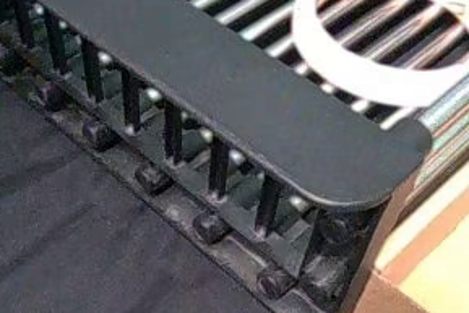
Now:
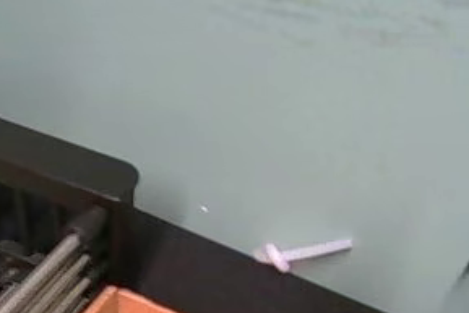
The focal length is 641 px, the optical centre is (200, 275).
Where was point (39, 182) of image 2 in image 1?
out of view
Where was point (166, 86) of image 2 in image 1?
out of view
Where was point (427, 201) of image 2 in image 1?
out of view
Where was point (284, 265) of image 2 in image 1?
out of view
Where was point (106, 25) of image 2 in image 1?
out of view
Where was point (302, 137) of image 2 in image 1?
out of view
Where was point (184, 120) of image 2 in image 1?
out of view
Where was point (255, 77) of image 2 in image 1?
out of view
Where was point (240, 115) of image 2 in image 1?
out of view
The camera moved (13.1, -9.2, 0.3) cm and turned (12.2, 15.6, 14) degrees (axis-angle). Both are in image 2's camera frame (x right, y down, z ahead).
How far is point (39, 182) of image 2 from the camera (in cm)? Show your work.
Same point in image 1: out of view, so can't triangulate
Depth by eye ≈ 31.9 cm
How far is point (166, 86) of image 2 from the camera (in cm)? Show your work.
Same point in image 1: out of view, so can't triangulate
Depth by eye ≈ 38.3 cm
